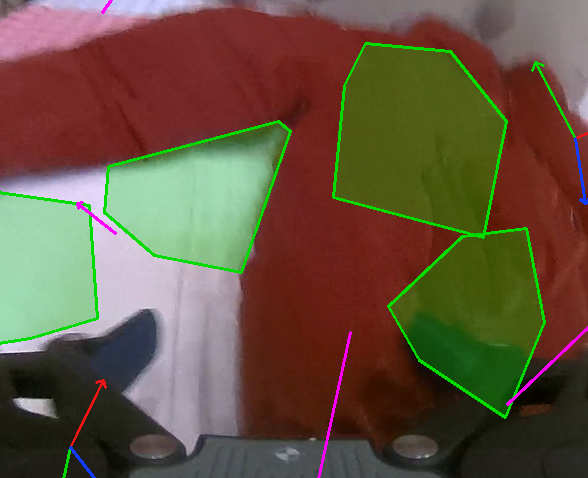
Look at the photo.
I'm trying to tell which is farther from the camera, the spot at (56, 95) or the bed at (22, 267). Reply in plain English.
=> It's the spot at (56, 95).
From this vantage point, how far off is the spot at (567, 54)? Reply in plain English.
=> It's roughly 57.9 cm from the lens.
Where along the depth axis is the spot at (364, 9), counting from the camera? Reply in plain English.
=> Its depth is about 58.1 cm.
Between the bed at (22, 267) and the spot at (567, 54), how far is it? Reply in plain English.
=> My estimate is 76.2 cm.
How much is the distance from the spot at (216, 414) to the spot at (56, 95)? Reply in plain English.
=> Close to 21.6 cm.
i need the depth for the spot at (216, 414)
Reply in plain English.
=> 18.8 cm or so.
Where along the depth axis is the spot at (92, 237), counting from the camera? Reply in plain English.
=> Looks like 23.4 cm.
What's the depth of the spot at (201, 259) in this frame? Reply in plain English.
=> Roughly 24.6 cm.
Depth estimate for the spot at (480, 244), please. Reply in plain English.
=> Roughly 25.5 cm.
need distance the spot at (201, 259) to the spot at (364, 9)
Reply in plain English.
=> The distance is about 50.4 cm.
